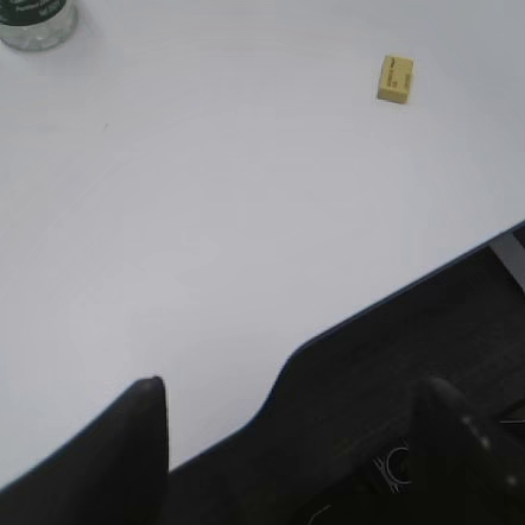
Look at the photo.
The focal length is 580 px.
1. You're trying to reach the bottle at column 29, row 24. Move left or right?
left
2. Camera distance of the bottle at column 29, row 24, in inches? Digits only.
15.5
3. which way in the cam pic up or down so the jaws face the bottle at column 29, row 24
up
